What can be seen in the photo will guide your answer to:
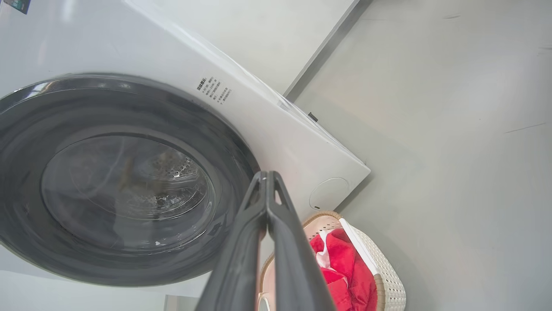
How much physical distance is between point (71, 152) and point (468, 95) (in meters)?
0.83

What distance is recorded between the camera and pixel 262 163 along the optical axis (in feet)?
1.50

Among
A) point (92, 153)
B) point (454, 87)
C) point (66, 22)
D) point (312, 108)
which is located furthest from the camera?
point (312, 108)

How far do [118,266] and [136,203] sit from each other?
0.536 ft

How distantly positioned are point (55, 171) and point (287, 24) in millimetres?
947

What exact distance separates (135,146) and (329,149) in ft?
1.31

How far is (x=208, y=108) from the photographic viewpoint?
346 mm

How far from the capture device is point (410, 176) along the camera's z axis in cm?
51.5

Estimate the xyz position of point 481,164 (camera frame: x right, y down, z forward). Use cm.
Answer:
(41.0, -1.3, 41.0)

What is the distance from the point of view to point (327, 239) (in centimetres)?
48.5

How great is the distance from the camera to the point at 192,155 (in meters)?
0.40

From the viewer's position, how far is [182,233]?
1.775ft

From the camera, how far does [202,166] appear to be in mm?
416

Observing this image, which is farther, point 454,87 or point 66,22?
point 454,87

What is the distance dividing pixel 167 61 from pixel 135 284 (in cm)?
53.0

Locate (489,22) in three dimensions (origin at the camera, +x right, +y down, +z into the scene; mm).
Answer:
(548, -379, 510)

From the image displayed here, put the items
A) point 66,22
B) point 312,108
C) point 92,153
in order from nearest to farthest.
1. point 66,22
2. point 92,153
3. point 312,108

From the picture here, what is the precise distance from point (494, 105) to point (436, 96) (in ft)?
0.44

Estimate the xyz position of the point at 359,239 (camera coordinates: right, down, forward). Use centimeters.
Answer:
(15.5, 12.8, 39.4)

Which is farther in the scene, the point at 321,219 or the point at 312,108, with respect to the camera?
the point at 312,108

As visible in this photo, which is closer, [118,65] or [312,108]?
[118,65]

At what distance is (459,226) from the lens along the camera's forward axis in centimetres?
39.5

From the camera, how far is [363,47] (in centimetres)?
88.8
